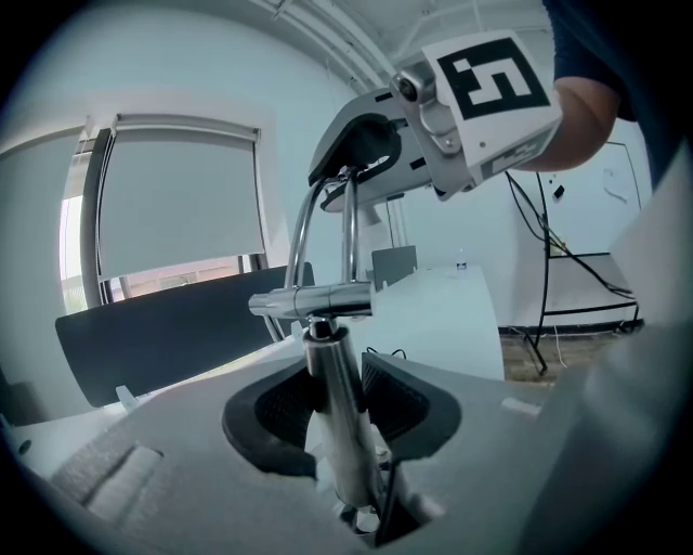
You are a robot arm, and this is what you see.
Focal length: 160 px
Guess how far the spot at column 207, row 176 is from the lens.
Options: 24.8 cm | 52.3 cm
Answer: 52.3 cm
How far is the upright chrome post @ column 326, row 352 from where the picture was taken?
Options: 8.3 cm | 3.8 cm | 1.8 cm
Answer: 8.3 cm
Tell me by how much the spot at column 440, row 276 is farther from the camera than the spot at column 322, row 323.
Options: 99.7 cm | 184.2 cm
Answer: 99.7 cm
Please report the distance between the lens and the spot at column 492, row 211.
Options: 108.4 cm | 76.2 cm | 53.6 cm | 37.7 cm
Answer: 108.4 cm
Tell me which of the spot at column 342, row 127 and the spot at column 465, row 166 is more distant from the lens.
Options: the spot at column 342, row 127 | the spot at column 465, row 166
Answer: the spot at column 342, row 127
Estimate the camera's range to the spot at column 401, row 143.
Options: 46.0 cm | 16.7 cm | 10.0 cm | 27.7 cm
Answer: 10.0 cm
